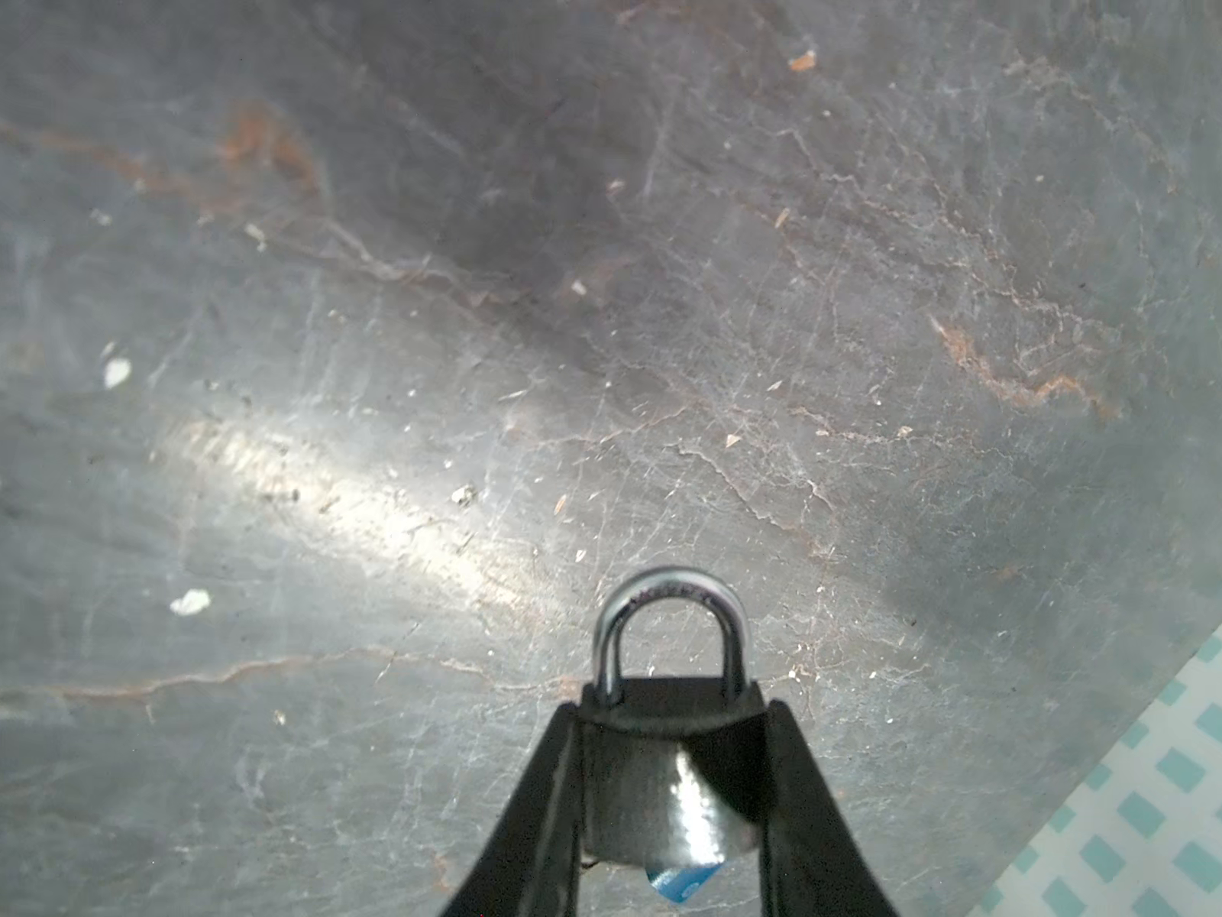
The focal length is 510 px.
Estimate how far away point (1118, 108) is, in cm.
20.6
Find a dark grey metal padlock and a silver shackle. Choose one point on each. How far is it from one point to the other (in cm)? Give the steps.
Dark grey metal padlock: at (677, 781), depth: about 8.0 cm
Silver shackle: at (657, 584), depth: about 8.7 cm
Offset across the image: about 2.8 cm
Depth offset = 8.7 - 8.0 = 0.7 cm
Distance = sqrt(offset across the image^2 + depth offset^2) = sqrt(2.8^2 + 0.7^2) = 2.9 cm
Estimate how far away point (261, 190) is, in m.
0.114
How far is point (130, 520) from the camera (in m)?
0.126
